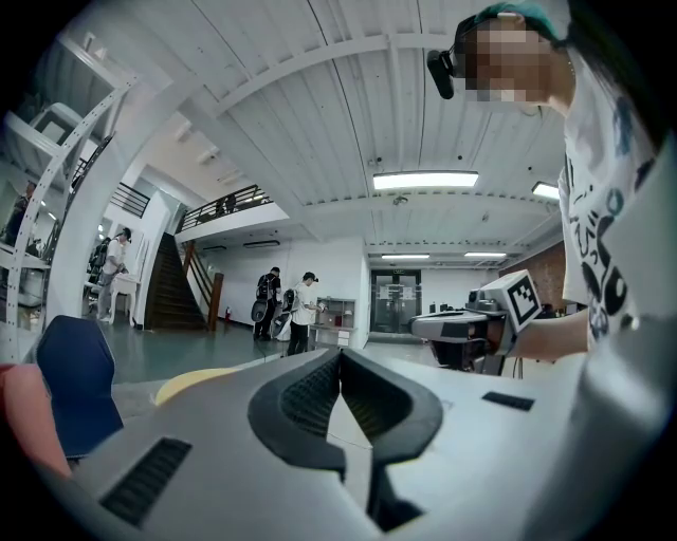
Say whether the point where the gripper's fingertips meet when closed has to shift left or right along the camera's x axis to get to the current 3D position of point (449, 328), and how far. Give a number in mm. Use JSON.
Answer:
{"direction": "right", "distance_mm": 134}

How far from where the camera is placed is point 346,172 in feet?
6.701

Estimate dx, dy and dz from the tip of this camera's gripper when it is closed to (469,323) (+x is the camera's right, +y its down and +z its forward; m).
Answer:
(0.158, 0.017, 0.050)

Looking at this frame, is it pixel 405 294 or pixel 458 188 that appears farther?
pixel 405 294

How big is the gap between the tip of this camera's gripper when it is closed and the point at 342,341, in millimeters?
3154

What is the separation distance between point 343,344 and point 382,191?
9.424 feet

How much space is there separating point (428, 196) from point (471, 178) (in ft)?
3.175

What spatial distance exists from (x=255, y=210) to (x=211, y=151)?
4.695 m

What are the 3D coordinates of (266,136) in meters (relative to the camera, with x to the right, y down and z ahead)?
(-0.856, -1.581, 1.473)

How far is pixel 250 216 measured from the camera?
10.645 ft

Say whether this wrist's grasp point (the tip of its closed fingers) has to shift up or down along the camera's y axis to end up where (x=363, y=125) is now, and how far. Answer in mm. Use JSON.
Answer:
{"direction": "up", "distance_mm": 1580}

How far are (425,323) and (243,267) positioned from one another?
5221 mm

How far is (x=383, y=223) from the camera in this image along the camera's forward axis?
10.800 ft

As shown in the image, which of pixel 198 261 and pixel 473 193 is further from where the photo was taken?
pixel 198 261

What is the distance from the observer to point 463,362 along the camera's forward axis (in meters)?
0.174

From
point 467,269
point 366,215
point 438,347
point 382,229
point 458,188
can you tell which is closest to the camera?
point 438,347

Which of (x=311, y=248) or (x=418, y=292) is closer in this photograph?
(x=311, y=248)

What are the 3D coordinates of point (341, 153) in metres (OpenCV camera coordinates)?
(0.045, -1.448, 1.736)

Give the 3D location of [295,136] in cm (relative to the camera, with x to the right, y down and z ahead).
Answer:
(-49.1, -154.7, 150.7)

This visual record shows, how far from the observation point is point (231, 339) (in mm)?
2538

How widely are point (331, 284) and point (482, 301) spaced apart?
3.498 metres

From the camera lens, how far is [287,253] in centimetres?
417.8

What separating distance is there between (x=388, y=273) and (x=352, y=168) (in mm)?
4552

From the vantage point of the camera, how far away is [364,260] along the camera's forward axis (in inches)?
161.85

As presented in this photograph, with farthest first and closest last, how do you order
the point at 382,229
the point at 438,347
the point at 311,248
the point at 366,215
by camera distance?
1. the point at 311,248
2. the point at 382,229
3. the point at 366,215
4. the point at 438,347

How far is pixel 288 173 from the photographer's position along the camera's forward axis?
2093 millimetres

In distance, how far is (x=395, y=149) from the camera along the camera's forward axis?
157.3 centimetres
